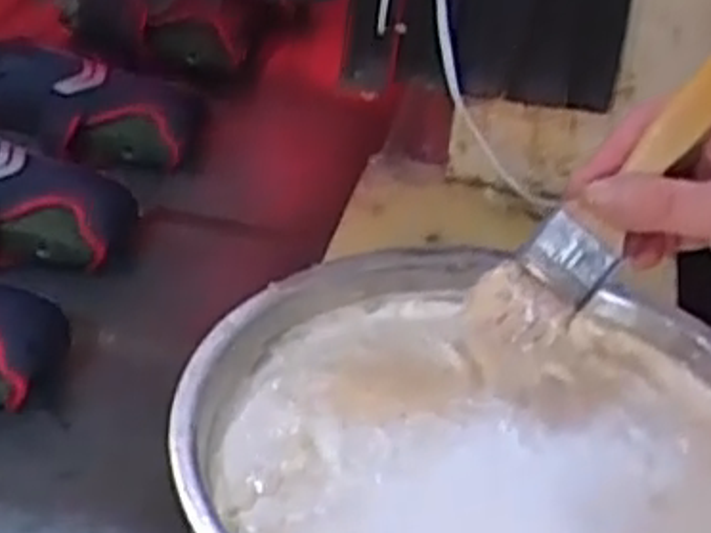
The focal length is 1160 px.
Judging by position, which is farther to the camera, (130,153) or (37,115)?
(37,115)

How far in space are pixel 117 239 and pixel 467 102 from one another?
314 millimetres

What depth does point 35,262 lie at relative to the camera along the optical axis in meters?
0.94

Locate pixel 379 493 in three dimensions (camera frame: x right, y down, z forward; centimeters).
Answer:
(1.2, 11.9, 60.9)

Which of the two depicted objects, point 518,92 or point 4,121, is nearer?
point 518,92

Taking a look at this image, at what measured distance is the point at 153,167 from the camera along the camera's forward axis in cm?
107.0

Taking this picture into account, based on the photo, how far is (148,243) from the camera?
0.98 metres

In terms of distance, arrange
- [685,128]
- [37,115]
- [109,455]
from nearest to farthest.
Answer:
[685,128] → [109,455] → [37,115]

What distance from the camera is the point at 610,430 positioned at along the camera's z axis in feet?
2.17

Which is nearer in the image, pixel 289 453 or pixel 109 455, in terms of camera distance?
pixel 289 453

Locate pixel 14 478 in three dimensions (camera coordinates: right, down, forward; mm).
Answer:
(-219, 136, 740)

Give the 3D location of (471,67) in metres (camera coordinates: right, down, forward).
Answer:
(0.088, -0.151, 0.881)

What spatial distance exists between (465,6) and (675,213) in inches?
18.01

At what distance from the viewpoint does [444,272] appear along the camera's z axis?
0.75 m

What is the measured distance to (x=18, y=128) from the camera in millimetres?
1239

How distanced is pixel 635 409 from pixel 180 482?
27.3 centimetres

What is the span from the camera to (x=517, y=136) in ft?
3.21

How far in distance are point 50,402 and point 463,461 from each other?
0.31 m

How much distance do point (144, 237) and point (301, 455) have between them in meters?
0.41

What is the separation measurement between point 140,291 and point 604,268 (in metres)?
0.56

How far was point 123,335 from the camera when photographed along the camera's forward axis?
0.91 m

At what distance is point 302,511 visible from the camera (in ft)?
1.96

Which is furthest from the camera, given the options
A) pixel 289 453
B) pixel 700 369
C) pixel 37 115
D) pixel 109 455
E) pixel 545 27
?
pixel 37 115
